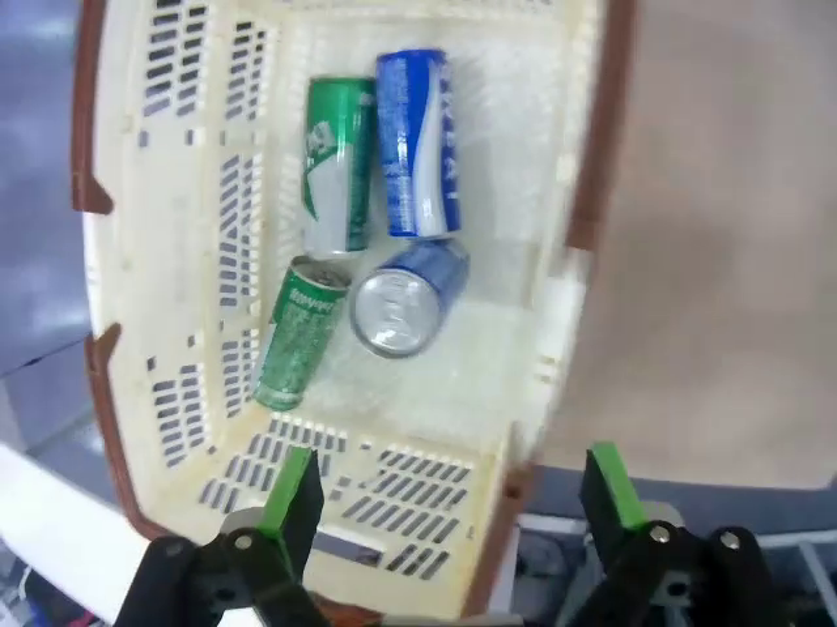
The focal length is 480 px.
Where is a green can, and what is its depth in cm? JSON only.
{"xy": [315, 286], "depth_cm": 34.9}
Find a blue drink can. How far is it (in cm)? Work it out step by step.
Location: (402, 303)
Edges: (384, 265), (441, 323)
Span in the image = √((441 - 384)² + (323 - 265)²) = 81 px
True span ≈ 4.3 cm
Depth = focal length · true span / span in the image = 480 · 4.3 / 81 = 25.5 cm
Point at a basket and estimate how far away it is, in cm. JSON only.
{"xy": [190, 85], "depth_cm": 25.4}
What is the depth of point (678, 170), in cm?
30.1
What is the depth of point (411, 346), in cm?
25.9
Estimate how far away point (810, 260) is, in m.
0.289
